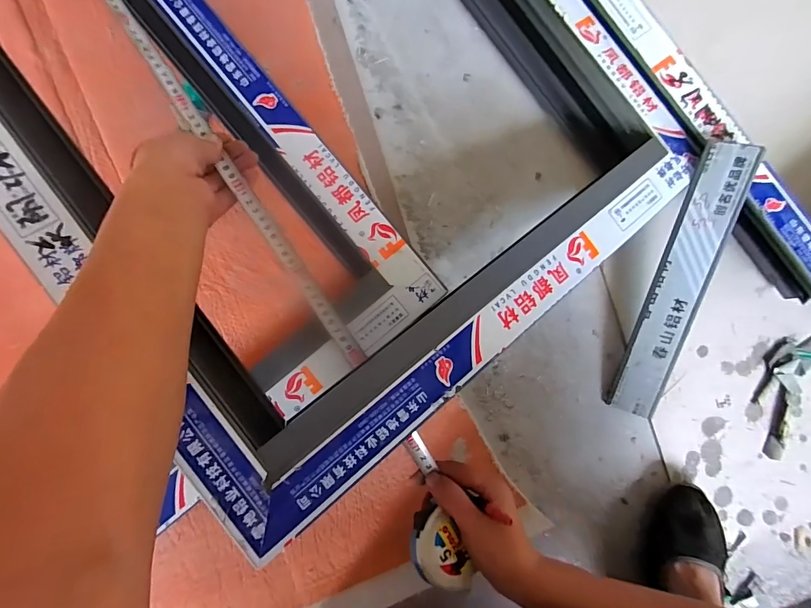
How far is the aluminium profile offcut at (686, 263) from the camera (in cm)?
44.2
